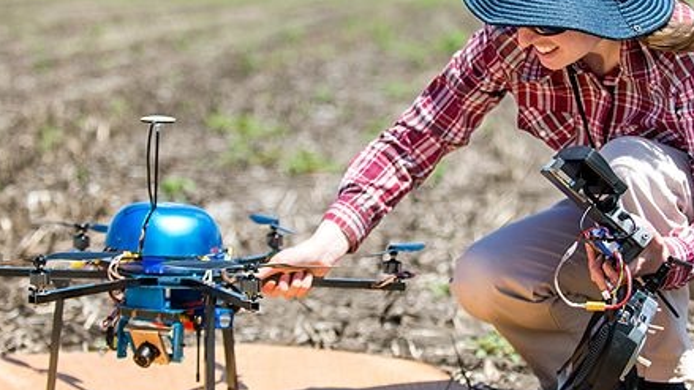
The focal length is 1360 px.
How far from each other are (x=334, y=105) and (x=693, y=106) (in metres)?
8.85

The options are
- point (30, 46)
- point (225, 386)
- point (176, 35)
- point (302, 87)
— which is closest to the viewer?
point (225, 386)

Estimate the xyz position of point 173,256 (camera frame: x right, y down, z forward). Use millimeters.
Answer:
(-416, 148, 3272)

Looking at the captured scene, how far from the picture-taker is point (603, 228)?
124 inches

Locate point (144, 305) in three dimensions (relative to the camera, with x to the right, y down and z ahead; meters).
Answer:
(-0.49, 0.27, 3.32)

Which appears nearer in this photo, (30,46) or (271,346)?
(271,346)

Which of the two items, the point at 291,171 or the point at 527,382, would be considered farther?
the point at 291,171

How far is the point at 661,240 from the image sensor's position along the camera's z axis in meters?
3.17

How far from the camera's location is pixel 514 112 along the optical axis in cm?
1177

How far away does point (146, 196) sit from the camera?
7.14 meters

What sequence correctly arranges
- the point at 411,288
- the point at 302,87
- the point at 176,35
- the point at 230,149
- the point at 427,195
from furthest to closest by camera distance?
the point at 176,35 > the point at 302,87 > the point at 230,149 > the point at 427,195 > the point at 411,288

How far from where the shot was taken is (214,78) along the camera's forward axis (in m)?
14.8

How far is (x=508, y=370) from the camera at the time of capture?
446 centimetres

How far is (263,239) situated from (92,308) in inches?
51.5

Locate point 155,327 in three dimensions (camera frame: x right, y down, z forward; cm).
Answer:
(-46, 32, 332)

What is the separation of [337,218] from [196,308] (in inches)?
16.8

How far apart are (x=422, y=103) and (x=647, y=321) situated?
887 mm

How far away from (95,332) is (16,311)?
1.24 ft

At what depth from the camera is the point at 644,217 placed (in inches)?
133

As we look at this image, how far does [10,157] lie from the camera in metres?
8.24

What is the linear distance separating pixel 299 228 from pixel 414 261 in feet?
3.04

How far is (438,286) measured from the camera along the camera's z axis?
17.9ft

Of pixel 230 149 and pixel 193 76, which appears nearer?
pixel 230 149
